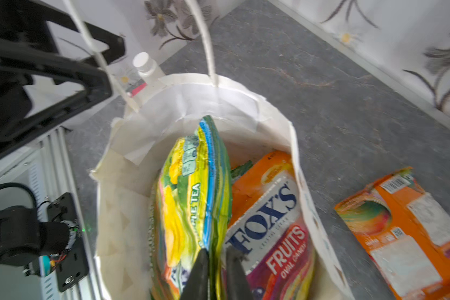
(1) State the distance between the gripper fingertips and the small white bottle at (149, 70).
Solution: about 42.9 centimeters
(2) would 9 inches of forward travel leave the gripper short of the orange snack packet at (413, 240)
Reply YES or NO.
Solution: NO
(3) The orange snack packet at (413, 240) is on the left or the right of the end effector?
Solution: right
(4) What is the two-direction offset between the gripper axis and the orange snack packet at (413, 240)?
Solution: right by 28.4 centimeters, down by 13.5 centimeters
